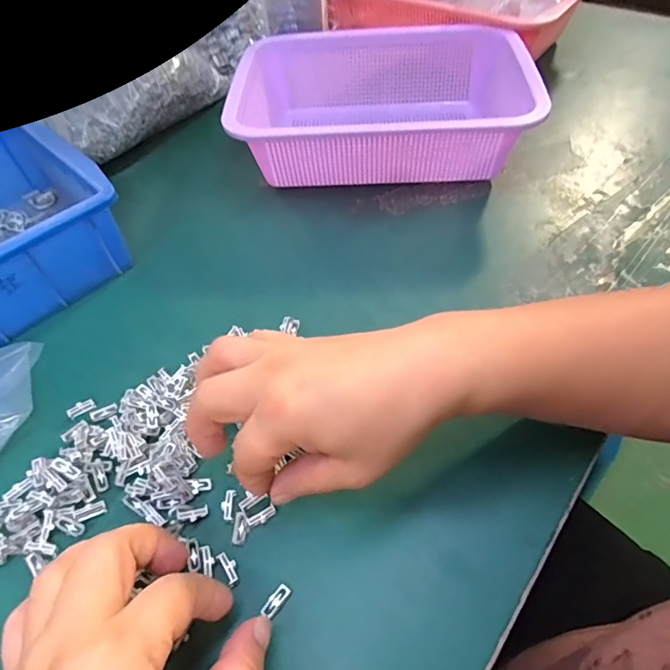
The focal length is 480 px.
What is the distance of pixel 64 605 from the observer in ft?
0.59

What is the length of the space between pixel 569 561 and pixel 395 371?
1.209 feet

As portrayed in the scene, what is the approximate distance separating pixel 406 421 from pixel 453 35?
42.7cm

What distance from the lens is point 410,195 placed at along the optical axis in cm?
43.1

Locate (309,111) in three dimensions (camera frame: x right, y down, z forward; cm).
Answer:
(-2.8, -24.6, 52.5)

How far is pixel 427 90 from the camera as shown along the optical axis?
1.664 ft

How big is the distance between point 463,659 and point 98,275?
0.35 m

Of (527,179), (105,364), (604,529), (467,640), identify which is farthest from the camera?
(604,529)

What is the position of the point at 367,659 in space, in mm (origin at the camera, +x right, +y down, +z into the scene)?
(15, 149, 220)

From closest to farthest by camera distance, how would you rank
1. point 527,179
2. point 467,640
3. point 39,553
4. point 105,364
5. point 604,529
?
point 467,640
point 39,553
point 105,364
point 527,179
point 604,529

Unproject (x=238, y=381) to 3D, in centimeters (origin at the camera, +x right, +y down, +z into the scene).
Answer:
(-4.4, 2.1, 21.9)

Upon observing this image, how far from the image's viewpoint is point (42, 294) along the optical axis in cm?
35.4

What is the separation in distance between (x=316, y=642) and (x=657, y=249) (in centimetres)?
36.3

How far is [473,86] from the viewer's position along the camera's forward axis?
49.1 cm

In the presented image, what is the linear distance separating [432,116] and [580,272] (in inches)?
10.35

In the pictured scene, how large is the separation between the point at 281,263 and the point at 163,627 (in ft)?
0.85

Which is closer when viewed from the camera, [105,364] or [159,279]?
[105,364]

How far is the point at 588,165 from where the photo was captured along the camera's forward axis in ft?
1.44

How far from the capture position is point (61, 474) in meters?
0.28

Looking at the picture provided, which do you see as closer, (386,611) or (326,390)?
(326,390)

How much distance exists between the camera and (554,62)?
56.0cm

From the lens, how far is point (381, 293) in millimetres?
358
